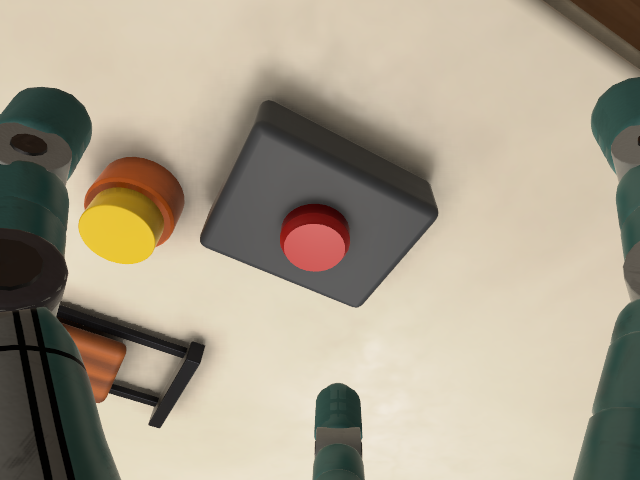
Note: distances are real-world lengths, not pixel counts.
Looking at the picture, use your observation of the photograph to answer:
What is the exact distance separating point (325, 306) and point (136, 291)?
19.0 centimetres

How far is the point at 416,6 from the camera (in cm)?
29.5

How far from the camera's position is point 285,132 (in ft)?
0.996

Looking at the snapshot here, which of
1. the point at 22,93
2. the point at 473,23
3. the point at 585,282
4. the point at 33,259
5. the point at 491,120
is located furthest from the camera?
the point at 585,282

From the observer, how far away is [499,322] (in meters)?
0.475

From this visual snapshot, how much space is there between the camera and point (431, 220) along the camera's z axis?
0.338 metres

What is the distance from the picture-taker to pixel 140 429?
0.623m

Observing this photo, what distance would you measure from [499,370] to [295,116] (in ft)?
1.244

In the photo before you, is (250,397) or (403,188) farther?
(250,397)

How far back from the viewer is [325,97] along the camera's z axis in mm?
334

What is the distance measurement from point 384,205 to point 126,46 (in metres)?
0.210

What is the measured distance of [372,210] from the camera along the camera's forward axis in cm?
33.3

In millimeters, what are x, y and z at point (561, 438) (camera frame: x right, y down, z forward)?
(320, 263, 610)

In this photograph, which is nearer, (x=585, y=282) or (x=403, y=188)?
(x=403, y=188)

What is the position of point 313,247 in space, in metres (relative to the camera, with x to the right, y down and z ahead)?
(-0.005, 0.005, 0.331)

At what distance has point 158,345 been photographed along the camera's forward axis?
492 mm

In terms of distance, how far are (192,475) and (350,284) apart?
0.506 m

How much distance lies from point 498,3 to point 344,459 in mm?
289

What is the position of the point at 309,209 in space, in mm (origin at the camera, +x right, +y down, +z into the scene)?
(-7, -22, 325)

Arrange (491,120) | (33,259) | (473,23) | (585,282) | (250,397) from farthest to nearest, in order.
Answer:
1. (250,397)
2. (585,282)
3. (491,120)
4. (473,23)
5. (33,259)

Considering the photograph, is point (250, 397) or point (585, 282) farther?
point (250, 397)

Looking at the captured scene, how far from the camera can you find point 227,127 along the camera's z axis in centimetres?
35.0

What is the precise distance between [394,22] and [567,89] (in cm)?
13.4
